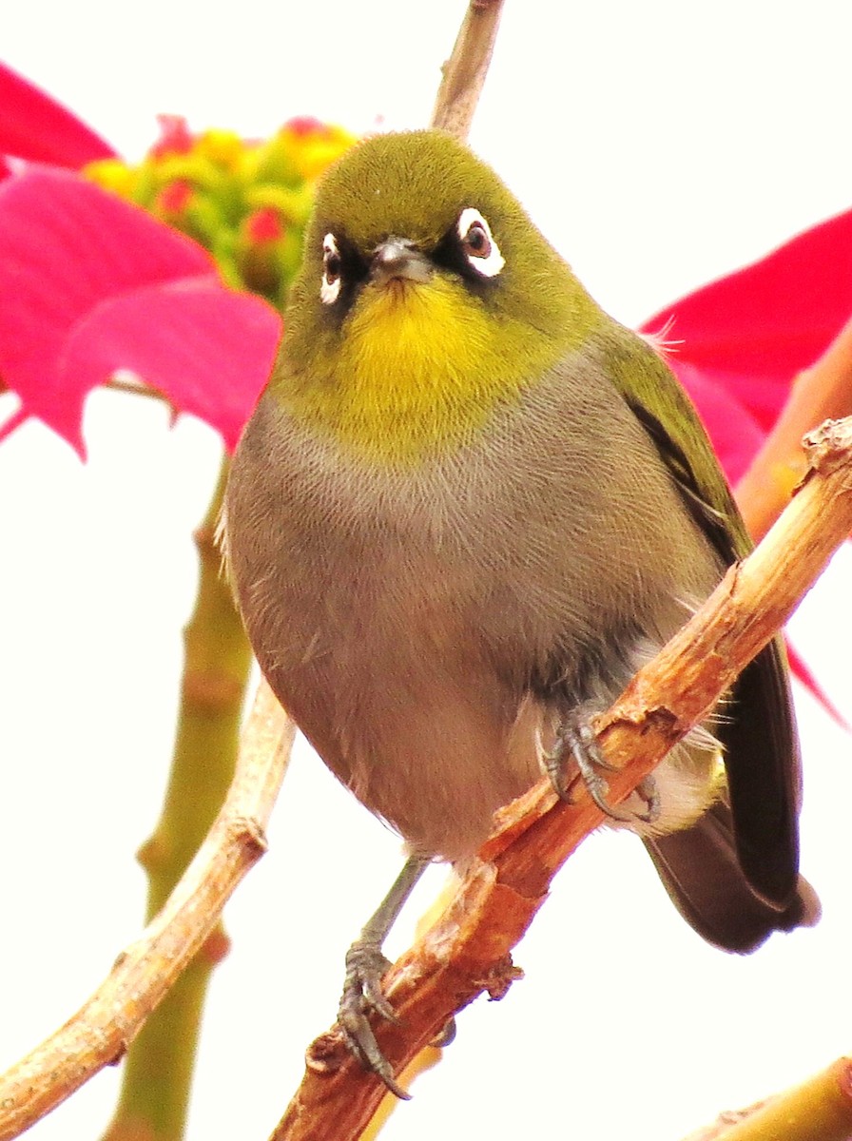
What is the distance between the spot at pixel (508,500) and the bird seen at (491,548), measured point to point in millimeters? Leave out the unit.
6

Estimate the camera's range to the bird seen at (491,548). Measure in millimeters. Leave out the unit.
248

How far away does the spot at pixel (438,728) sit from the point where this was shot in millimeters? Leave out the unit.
257

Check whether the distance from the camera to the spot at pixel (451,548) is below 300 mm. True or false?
True

